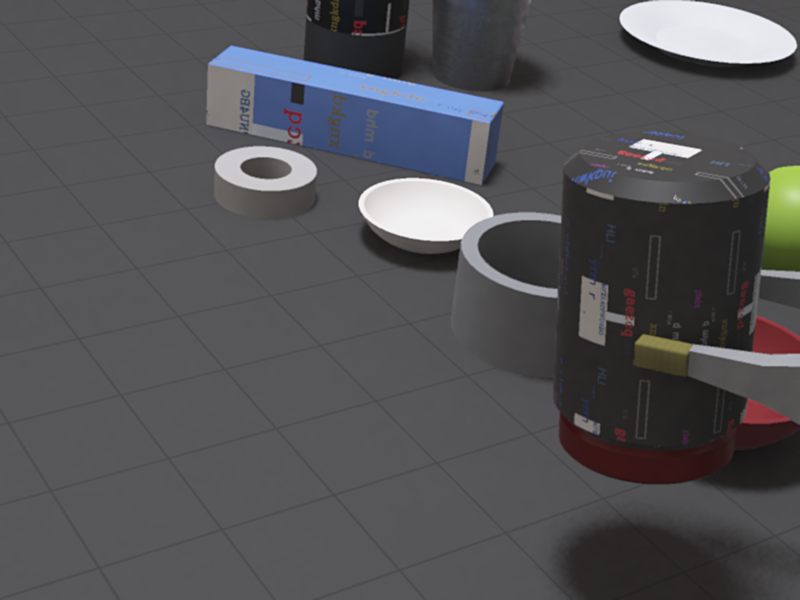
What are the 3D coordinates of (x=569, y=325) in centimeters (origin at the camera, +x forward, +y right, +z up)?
(54.5, 6.5, -1.0)

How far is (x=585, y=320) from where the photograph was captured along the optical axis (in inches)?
21.07

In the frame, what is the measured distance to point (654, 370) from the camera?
52.7 centimetres

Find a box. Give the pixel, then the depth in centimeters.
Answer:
(354, 114), 92.8 centimeters

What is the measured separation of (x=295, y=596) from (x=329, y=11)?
560 millimetres

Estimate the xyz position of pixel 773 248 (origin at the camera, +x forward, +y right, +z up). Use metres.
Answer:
(0.825, 0.217, 0.030)

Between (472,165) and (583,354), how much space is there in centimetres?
39.5

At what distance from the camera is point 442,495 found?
2.106 feet

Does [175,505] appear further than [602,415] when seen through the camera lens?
Yes

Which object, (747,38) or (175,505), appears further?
(747,38)

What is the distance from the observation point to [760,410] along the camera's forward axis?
0.719 meters

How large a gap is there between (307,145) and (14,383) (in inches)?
12.82

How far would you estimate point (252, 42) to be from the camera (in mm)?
1110

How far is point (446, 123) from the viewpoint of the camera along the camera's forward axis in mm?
911

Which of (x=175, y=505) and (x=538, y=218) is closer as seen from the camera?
(x=175, y=505)

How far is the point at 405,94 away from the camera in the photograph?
3.045 ft

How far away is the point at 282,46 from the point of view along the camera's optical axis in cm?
110.8

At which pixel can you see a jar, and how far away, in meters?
[659,276], 0.513 meters

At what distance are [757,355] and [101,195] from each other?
0.484m
